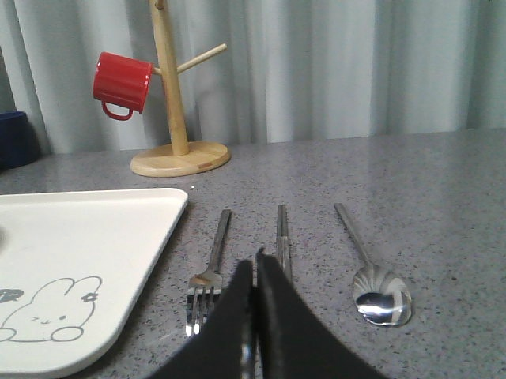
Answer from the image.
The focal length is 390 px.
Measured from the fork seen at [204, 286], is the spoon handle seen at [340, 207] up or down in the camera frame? Up
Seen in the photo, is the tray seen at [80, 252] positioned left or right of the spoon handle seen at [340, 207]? Left
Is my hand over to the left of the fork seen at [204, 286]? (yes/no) No
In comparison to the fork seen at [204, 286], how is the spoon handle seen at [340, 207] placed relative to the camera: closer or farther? Farther
